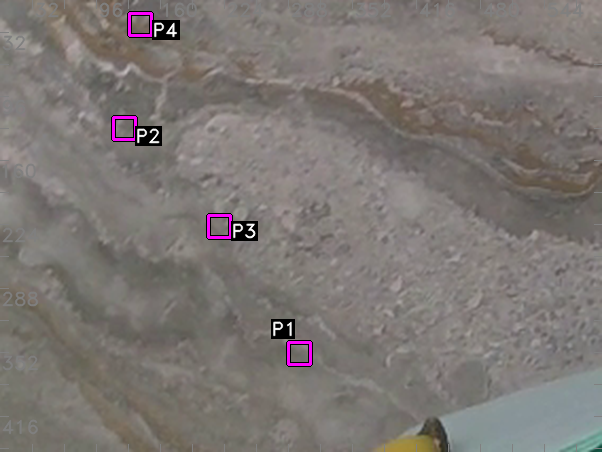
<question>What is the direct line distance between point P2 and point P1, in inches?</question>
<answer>3 inches</answer>
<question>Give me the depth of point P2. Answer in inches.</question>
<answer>9 inches</answer>
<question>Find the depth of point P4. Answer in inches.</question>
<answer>10 inches</answer>
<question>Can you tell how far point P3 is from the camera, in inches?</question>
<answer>9 inches</answer>
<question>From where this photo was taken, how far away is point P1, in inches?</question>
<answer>8 inches</answer>
